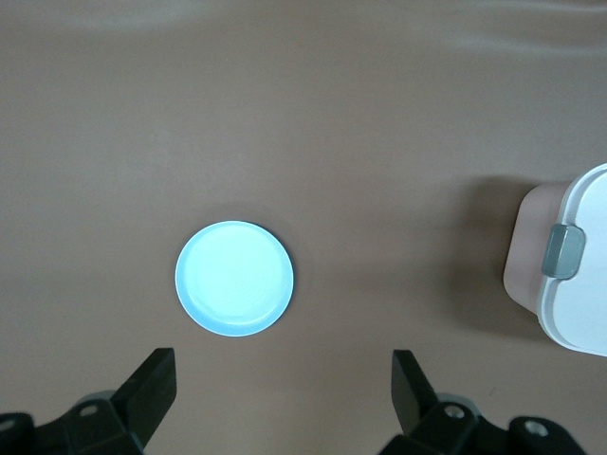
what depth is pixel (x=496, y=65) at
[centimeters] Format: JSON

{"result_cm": 56.0}

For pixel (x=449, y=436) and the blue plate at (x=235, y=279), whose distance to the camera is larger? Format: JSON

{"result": "blue plate at (x=235, y=279)"}

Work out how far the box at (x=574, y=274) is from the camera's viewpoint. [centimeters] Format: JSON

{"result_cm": 44.1}

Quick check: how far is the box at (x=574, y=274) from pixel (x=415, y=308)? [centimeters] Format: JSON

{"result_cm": 23.0}

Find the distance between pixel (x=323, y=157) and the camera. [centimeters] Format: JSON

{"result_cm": 57.6}

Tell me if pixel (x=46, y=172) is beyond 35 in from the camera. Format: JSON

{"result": false}

